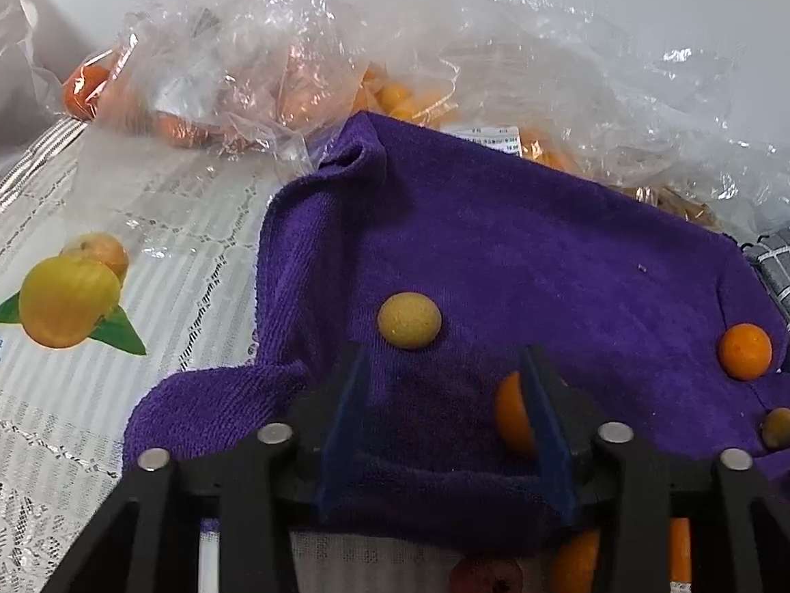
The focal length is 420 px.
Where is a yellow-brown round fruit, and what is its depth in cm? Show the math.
Location: (410, 320)
Opposite edges: (377, 321), (442, 321)
Apparent span = 442 - 377 = 65 px
True span ≈ 2.6 cm
Depth = focal length * true span / apparent span = 420 * 2.6 / 65 = 16.8 cm
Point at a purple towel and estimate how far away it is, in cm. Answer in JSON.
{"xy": [519, 250], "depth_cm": 24.9}
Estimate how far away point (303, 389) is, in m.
0.111
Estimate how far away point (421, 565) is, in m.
0.110
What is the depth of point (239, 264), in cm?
17.7
